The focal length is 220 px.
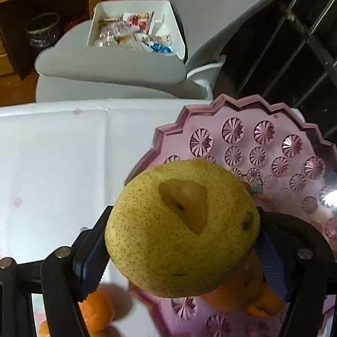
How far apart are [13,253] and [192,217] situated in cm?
22.9

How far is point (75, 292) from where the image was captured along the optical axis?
0.207 feet

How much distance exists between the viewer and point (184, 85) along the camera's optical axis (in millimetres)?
353

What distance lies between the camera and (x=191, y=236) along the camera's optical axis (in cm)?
7.6

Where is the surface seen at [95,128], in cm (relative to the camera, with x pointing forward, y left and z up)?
(25.6, 9.2, 5.0)

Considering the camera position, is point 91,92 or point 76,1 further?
point 76,1

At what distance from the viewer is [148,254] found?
73mm

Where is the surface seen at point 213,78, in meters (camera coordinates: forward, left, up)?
(0.429, -0.096, 0.194)

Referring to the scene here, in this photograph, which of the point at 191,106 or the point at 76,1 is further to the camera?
the point at 76,1

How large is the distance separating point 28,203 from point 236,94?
801 mm

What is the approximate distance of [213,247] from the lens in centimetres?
7.5

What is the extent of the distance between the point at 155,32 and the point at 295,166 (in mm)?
604

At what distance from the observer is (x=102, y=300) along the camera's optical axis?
0.531 ft

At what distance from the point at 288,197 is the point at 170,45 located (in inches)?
20.66

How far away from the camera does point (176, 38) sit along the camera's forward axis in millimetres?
522

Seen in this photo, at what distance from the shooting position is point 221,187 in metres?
0.090

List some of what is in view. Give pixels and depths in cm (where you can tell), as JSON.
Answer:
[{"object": "patterned bench cover", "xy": [25, 162], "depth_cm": 22.5}, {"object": "pink cut-glass fruit plate", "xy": [269, 142]}]

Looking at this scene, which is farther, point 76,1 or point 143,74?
point 76,1
